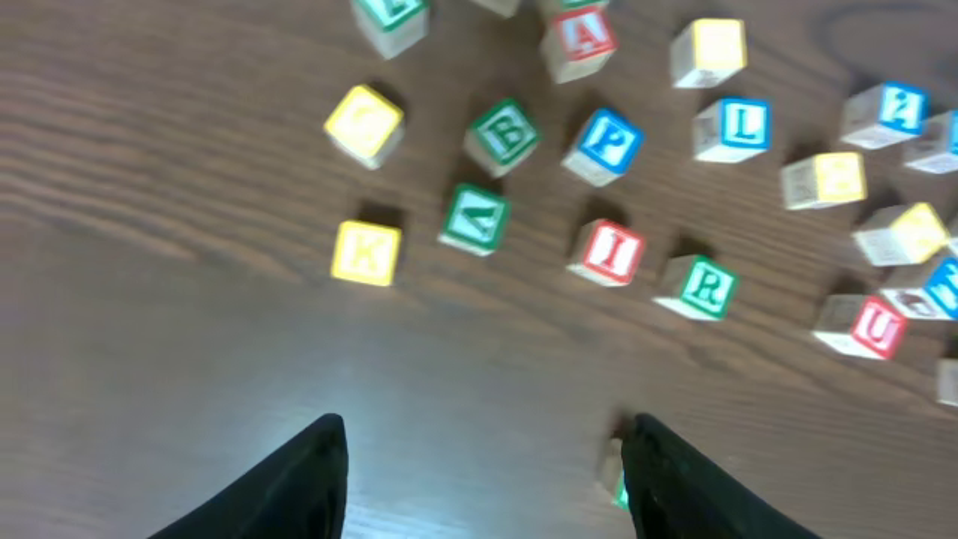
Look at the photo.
The actual distance between the green-faced cube seen at (503, 135) and the red-faced cube seen at (609, 246) is close to 8.6 cm.
The real width of the yellow cube seen at (367, 241) is roughly 3.2 cm.
